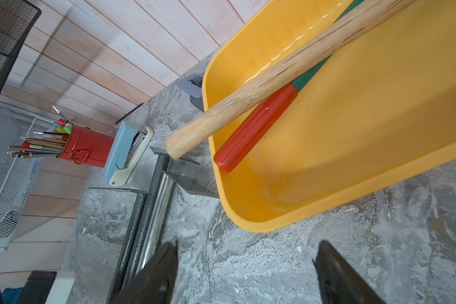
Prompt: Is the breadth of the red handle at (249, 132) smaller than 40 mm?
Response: yep

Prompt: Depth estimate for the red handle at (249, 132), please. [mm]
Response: Looks like 210 mm.

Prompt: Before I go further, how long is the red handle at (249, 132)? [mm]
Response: Around 111 mm, longest side.

